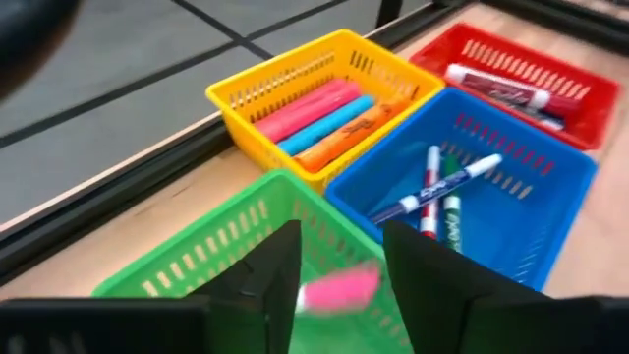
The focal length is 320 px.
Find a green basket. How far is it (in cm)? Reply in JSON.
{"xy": [201, 254], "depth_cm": 16.9}
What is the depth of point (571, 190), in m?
0.199
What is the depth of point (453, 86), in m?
0.265
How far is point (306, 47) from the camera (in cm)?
27.2
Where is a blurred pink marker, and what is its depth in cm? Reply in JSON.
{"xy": [338, 290], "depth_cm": 16.0}
